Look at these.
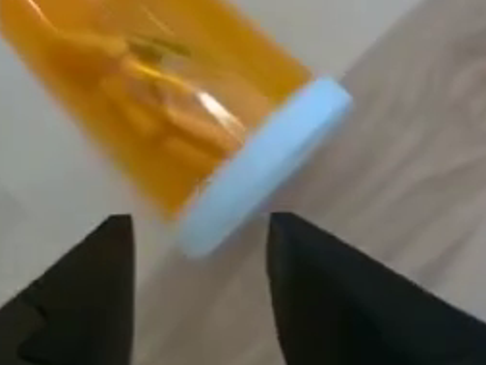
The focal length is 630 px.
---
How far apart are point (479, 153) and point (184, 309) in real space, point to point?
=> 80 millimeters.
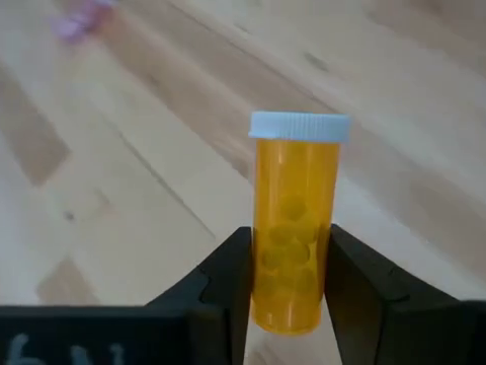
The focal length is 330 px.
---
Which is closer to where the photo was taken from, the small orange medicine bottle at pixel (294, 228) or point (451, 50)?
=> The small orange medicine bottle at pixel (294, 228).
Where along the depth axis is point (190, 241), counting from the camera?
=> 236 millimeters.
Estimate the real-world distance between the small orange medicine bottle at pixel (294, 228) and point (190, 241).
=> 162 millimeters.
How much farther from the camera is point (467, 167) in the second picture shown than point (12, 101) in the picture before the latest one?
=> 43 millimeters.
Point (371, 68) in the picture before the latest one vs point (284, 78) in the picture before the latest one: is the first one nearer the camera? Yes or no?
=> No.
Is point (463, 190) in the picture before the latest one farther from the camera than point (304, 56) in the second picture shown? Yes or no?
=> No.
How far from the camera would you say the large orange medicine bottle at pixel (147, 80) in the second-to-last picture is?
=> 111 millimeters.
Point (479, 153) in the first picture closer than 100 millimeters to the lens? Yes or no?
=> No.
